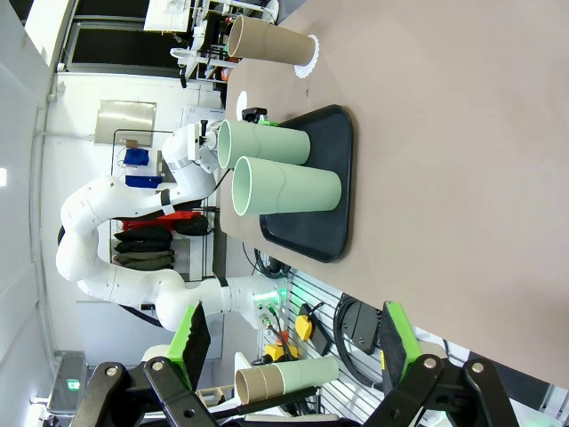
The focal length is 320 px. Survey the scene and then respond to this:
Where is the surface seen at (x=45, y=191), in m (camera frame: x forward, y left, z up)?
(3.393, 3.181, 0.415)

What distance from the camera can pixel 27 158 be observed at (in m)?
2.813

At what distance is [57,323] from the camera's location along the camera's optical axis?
3578mm

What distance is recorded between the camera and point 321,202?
499 millimetres

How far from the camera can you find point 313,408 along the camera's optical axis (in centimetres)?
81.8

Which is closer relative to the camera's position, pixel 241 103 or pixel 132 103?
pixel 241 103

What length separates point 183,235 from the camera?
4.228 m

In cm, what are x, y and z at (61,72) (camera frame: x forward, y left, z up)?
(325.5, 305.4, 204.5)

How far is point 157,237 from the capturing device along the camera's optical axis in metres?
3.939

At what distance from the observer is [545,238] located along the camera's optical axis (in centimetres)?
22.6

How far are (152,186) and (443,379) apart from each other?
415.2cm

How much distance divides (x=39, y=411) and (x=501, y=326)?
14.541 feet

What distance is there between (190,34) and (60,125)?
7.085 ft

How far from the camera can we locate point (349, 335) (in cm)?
69.3

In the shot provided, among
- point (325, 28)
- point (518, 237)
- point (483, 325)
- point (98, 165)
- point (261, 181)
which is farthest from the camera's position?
point (98, 165)

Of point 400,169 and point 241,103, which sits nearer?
point 400,169

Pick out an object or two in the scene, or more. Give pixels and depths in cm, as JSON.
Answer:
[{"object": "scalloped coaster", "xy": [301, 72], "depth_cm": 62.0}]

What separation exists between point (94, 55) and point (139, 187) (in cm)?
208.5
